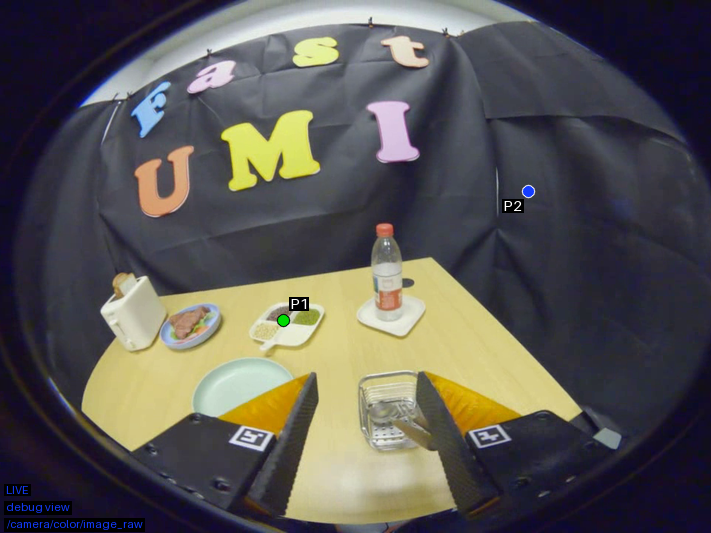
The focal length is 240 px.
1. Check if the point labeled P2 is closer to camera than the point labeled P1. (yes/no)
No
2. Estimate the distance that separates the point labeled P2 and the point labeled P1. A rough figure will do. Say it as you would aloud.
Nine hundred twenty-eight millimetres
